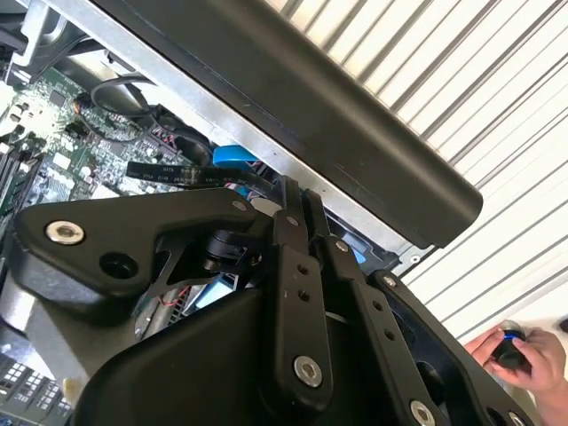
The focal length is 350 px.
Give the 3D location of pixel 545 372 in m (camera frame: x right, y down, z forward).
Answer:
(0.424, 0.259, 0.563)

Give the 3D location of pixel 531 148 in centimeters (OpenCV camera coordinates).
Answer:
(23.2, -6.0, 32.6)

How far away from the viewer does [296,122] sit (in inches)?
5.71

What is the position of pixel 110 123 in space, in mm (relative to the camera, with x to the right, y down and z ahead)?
(-150, -77, 302)

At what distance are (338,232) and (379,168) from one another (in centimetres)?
4.8

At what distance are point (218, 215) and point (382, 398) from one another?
0.205 ft

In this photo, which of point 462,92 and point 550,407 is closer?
point 462,92

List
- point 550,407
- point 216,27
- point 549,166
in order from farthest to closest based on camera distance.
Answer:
point 550,407
point 549,166
point 216,27

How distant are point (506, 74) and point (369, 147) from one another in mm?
227

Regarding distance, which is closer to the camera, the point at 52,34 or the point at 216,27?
the point at 216,27

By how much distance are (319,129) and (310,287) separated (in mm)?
80

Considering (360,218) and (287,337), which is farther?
(360,218)

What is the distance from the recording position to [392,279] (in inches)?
4.60

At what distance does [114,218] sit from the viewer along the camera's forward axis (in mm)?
79

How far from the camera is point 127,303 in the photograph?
0.066 meters

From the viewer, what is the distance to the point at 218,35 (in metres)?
0.129

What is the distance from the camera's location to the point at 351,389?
2.85 inches

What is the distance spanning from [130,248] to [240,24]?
9.5 cm

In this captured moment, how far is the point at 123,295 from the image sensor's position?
65 millimetres

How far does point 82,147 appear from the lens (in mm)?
314

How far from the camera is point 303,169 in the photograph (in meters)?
0.156

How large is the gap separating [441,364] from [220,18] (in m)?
0.132

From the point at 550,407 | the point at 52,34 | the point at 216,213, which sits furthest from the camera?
the point at 550,407
